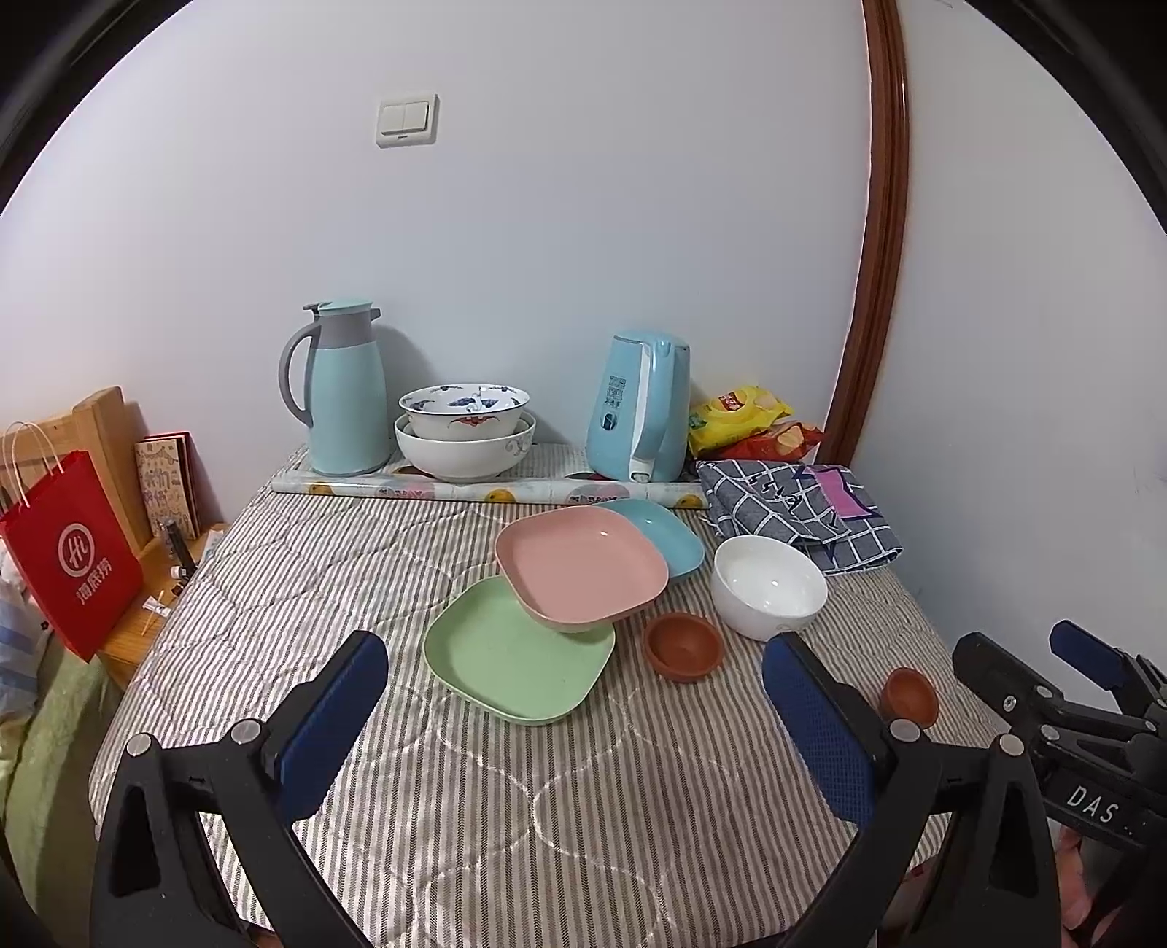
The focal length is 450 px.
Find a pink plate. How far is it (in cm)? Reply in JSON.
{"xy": [579, 565], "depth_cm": 42.5}
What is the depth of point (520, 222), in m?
0.560
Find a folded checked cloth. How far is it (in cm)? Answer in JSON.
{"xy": [794, 502], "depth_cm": 56.0}
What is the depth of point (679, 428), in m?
0.610
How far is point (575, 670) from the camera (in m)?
0.361
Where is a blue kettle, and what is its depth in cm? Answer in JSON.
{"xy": [646, 416], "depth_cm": 52.2}
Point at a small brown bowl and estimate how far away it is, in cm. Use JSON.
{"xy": [684, 645], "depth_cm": 39.2}
